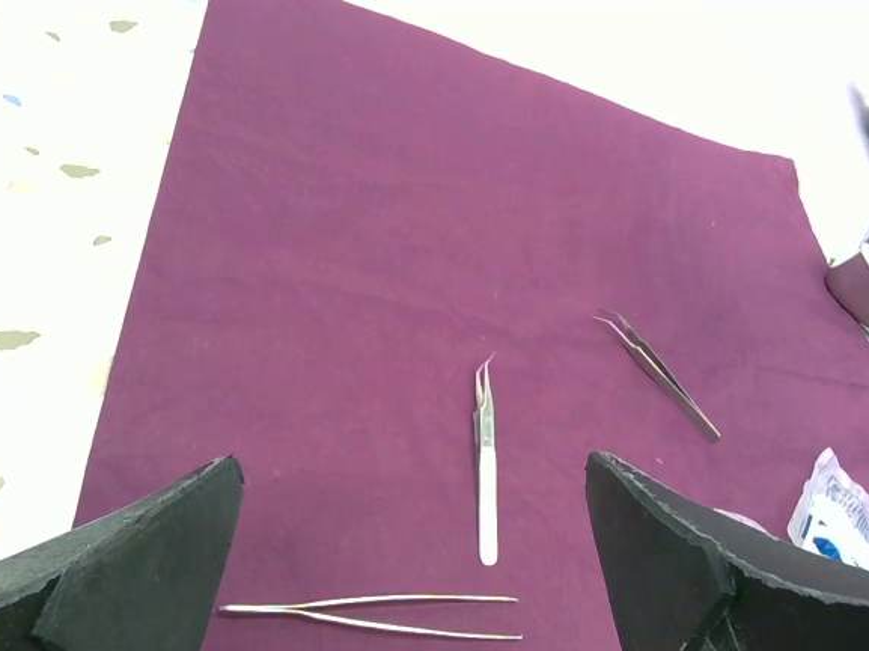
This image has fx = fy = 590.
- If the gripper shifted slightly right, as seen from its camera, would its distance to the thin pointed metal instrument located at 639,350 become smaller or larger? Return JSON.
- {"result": "smaller"}
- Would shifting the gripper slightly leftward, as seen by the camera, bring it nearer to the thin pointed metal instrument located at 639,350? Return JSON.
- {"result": "no"}
